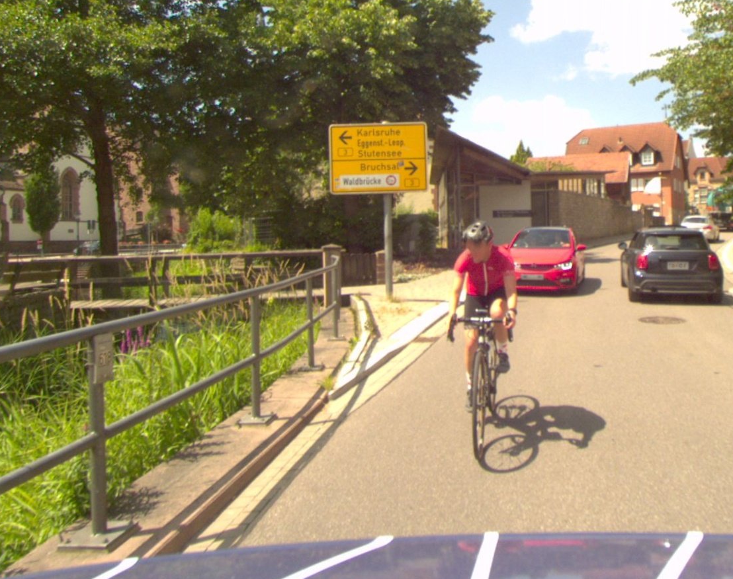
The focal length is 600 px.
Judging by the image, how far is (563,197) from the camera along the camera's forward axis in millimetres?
28795

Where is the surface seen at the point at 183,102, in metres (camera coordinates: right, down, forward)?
(-5.18, -5.67, 19.20)

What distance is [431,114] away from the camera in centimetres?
2185

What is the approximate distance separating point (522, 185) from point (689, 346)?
19.2 metres

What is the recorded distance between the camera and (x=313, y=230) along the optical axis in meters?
22.1

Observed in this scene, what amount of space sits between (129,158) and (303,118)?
19.0 feet

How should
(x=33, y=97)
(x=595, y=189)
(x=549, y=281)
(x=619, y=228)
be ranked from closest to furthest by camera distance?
(x=549, y=281)
(x=33, y=97)
(x=595, y=189)
(x=619, y=228)

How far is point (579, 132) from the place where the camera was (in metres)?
66.0

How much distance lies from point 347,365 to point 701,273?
6326 mm

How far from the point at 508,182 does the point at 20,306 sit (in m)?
20.6

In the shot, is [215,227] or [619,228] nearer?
[215,227]

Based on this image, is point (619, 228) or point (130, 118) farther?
point (619, 228)

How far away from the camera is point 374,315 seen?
10.3 m

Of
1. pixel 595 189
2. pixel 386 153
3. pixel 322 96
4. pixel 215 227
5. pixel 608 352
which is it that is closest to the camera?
pixel 608 352

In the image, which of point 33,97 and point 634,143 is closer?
point 33,97

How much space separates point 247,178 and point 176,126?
478 cm

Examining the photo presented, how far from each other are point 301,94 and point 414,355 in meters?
15.8

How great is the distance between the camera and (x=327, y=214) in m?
21.2

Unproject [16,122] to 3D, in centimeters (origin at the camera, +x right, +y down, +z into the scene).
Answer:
(-746, -379, 1506)

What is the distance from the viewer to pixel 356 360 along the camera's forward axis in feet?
24.1

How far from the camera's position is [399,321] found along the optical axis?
991 cm

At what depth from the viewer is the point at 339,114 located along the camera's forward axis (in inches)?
842

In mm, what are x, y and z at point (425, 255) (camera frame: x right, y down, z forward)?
(2306, -1242, 21321)
